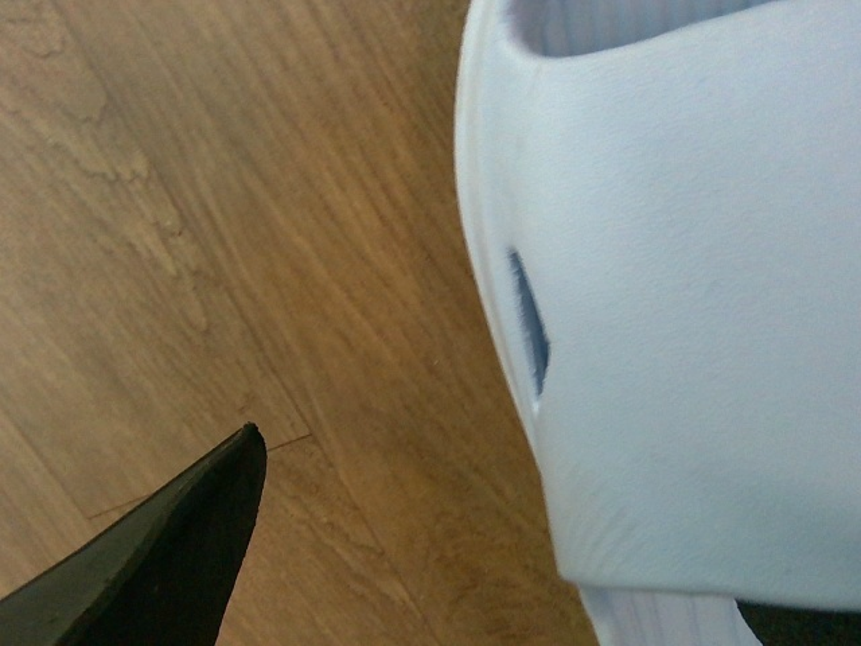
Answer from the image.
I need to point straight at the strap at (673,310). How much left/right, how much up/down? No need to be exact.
Right by 23 millimeters and up by 37 millimeters.

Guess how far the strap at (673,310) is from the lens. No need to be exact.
70 millimeters.

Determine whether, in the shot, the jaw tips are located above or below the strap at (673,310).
Below.

